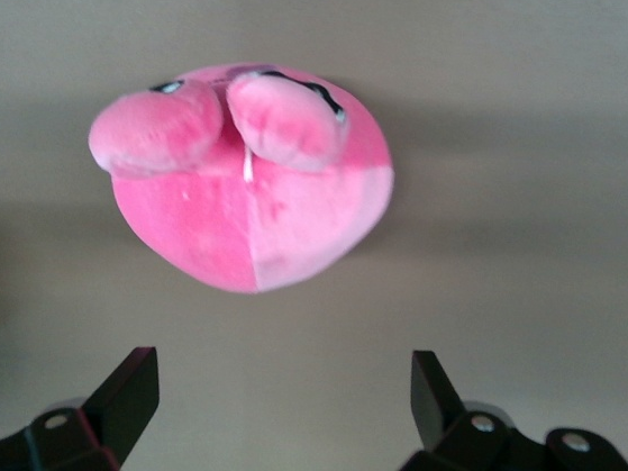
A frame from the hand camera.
lateral correction for the toy at (252, 170):
left
forward reach from the fingertips to the toy at (252, 170):
6.3 cm
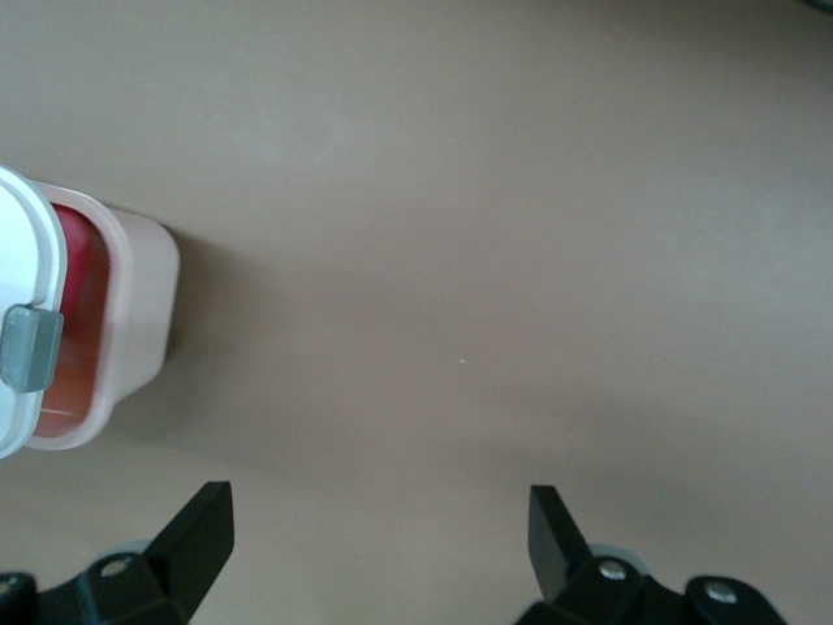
lateral correction for the lid at (33, 246):
left
forward reach from the fingertips to the lid at (33, 246):
20.4 cm
